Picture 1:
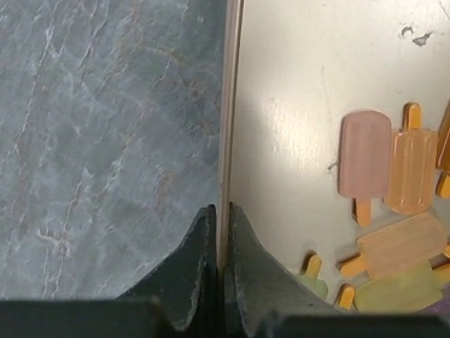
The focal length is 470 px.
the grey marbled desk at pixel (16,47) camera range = 9.4 inches
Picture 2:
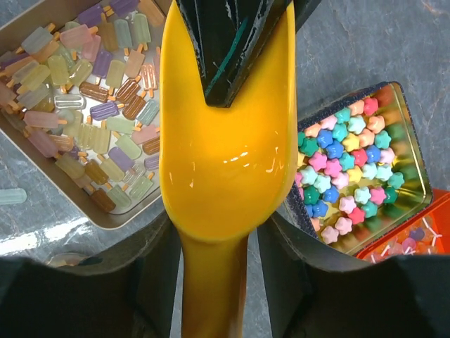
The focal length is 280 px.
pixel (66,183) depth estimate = 10.1 inches
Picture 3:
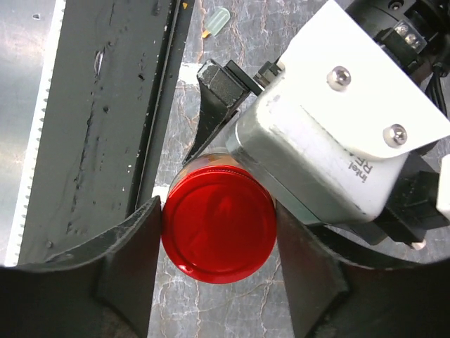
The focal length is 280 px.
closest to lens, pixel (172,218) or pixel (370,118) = Pixel (370,118)
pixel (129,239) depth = 3.9 inches
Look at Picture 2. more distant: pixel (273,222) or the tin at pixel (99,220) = The tin at pixel (99,220)
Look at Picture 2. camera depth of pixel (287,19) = 3.9 inches
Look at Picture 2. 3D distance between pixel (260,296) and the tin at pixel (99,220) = 9.1 inches
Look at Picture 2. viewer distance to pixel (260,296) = 14.4 inches
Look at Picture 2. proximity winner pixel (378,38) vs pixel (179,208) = Pixel (179,208)
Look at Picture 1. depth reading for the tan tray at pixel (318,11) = 6.3 inches
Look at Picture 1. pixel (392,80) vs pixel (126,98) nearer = Pixel (392,80)
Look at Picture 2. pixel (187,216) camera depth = 4.4 inches
